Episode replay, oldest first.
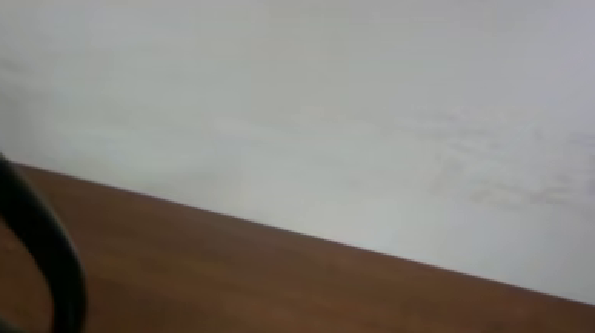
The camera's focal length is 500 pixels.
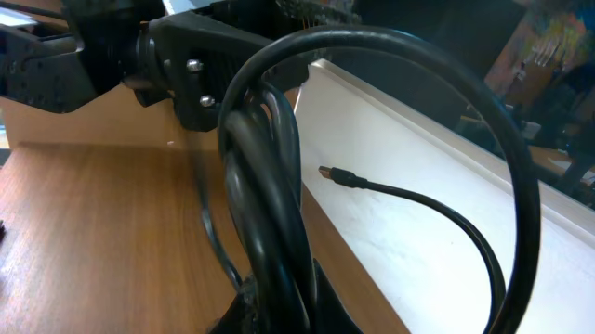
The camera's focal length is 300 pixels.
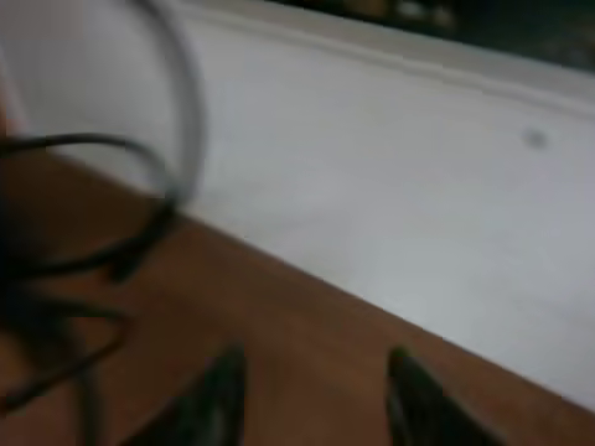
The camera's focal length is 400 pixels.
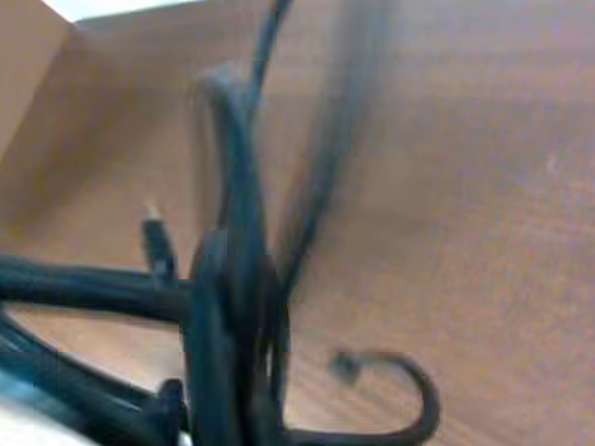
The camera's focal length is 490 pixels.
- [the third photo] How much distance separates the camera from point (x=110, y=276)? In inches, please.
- 26.2 in
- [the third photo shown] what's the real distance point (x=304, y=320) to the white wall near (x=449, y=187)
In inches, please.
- 11.5 in
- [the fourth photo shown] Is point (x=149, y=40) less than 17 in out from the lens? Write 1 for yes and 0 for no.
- 0
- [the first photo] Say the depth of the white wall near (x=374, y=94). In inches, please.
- 20.2 in
